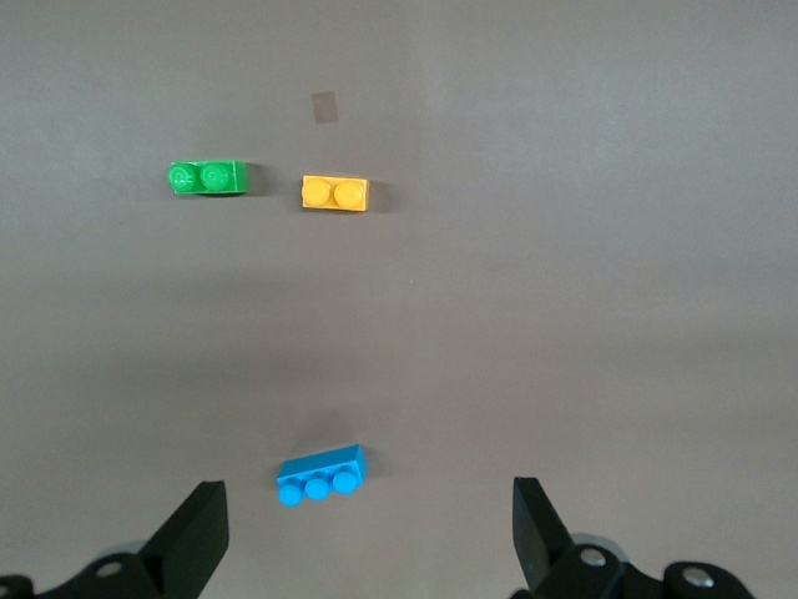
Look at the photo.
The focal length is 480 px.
Please give the three-axis offset from the jaws to the green plastic brick at (215, 175). [meters]
left by 0.168, up by 0.159, forward by 0.305
Give the horizontal offset in the image from the fingertips to the yellow block. [meters]
left by 0.068
What vertical offset, in the gripper frame, lies between the yellow block and the gripper's approach axis, in meters?
up by 0.143
would 0.2 m of forward travel leave the gripper short of the blue brick at (339, 468)
Return a boolean.
True
What is the depth gap between the gripper fingertips and the yellow block, along the approach direction only, in meters? Number only.
0.317
In order to align with the blue brick at (339, 468), should the arm translate left or right?
left
